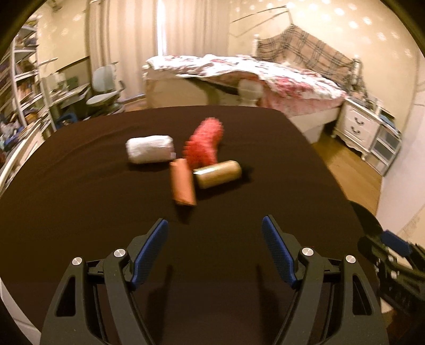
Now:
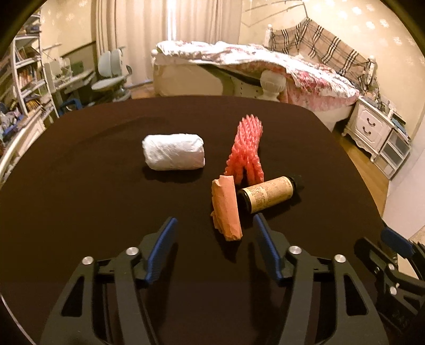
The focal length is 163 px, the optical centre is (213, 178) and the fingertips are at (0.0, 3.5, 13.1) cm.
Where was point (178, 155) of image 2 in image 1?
[151, 150]
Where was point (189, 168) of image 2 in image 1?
[160, 160]
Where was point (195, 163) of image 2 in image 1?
[164, 156]
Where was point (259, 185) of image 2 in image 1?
[209, 166]
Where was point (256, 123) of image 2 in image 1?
[213, 123]
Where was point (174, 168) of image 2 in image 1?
[149, 161]
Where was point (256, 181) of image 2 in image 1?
[208, 164]
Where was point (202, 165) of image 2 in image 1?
[170, 158]
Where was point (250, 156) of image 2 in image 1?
[203, 146]
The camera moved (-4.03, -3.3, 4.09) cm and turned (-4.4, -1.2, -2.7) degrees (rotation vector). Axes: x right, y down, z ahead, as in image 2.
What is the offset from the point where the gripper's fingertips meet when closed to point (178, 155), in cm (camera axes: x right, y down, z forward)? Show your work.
In image 1: (151, 150)
Lens distortion: too large to triangulate
Depth ≈ 16.0 cm
Right of the camera = (x − centre x) × depth / focal length = (178 − 213) × 16.0 / 163 = -3.4 cm
Down from the camera = (y − centre y) × depth / focal length = (155 − 178) × 16.0 / 163 = -2.3 cm
Offset = (right, down, depth) − fingertips = (-3.4, -2.3, 16.0) − (0.0, 3.5, 13.1) = (-3.4, -5.8, 2.9) cm
Would closing now pinch that exact spot? no
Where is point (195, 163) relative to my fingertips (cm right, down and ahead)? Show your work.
In image 1: (164, 156)
Lens distortion: small
With the camera's turn undone = (164, 156) rotated by (4.4, 1.2, 2.7) degrees = (168, 141)
Parallax in x = 168 − 195 = -27 px
Pixels from centre = 168 − 213 = -45 px
Depth = (focal length × move right − pixels from centre × move ahead) / parallax = (163 × (-4.03) − (-45) × 4.09) / (-27) = (-656.89 − (-184.05)) / (-27) = -472.84 / (-27) = 17.5 cm
Right of the camera = (x − centre x) × depth / focal length = (195 − 213) × 17.5 / 163 = -1.9 cm
Down from the camera = (y − centre y) × depth / focal length = (163 − 178) × 17.5 / 163 = -1.6 cm
Offset = (right, down, depth) − fingertips = (-1.9, -1.6, 17.5) − (0.0, 3.5, 13.1) = (-1.9, -5.1, 4.4) cm
Would closing now pinch that exact spot? no
